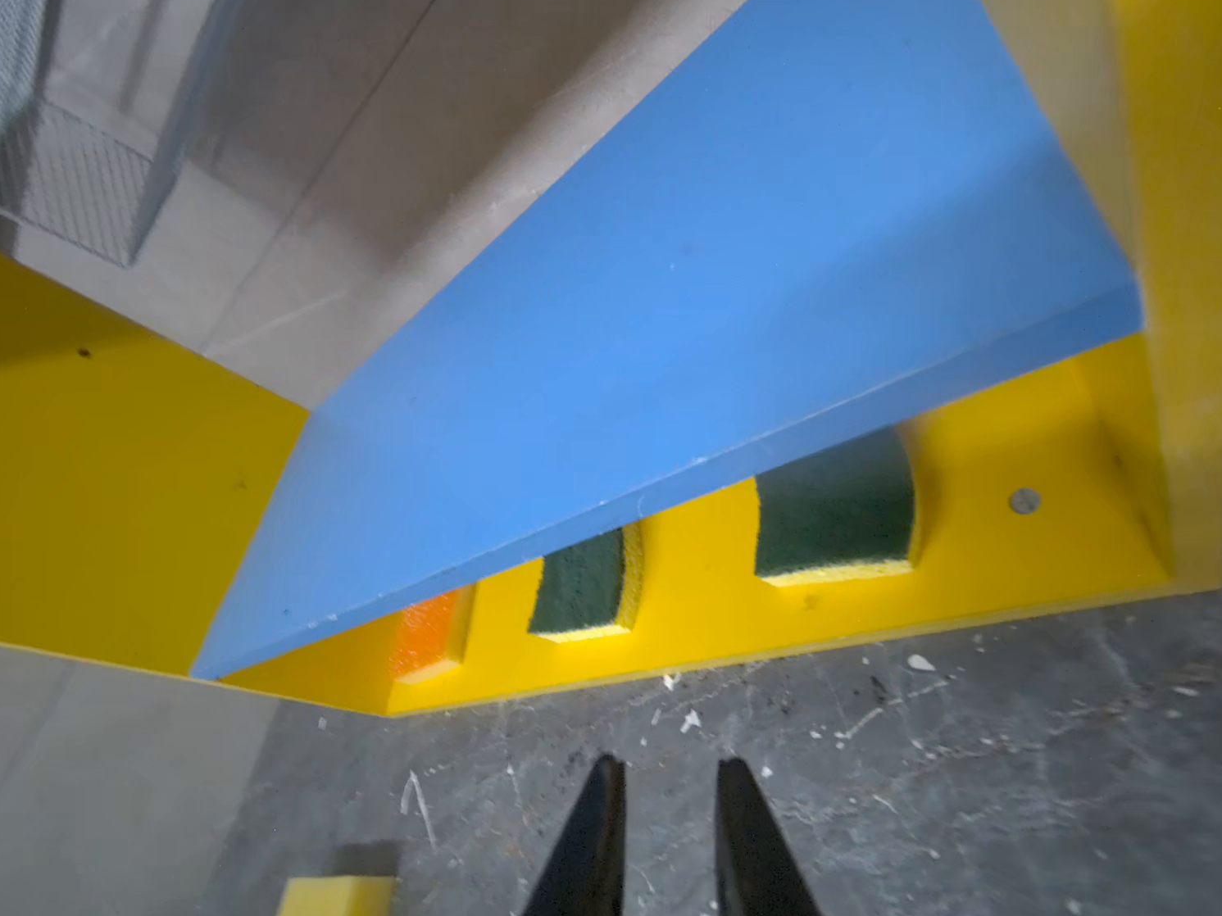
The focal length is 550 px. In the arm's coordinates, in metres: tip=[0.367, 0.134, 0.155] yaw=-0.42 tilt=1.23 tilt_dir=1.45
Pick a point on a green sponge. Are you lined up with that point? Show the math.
Green sponge: pixel (838, 504)
Where the gripper would land if lowered vertically: (943, 843)
Offset right in the image: about 0.002 m
Offset up in the image: about 0.107 m
Image right, in the arm's axes = (cos(yaw), sin(yaw)) = (cos(-0.42), sin(-0.42)) = (0.913, -0.408)
Image up, in the arm's axes = (-sin(yaw), cos(yaw)) = (0.408, 0.913)
Move = offset right * image right + offset up * image up = 0.002 * (0.913, -0.408) + 0.107 * (0.408, 0.913) = (0.045, 0.097) m
Target = tip + move = (0.367, 0.134) + (0.045, 0.097) = (0.412, 0.231) m
Length of the move = sqrt(0.045^2 + 0.097^2) = 0.107 m
Lined up (within 0.02 m)? 0.107 >= 0.02, so no
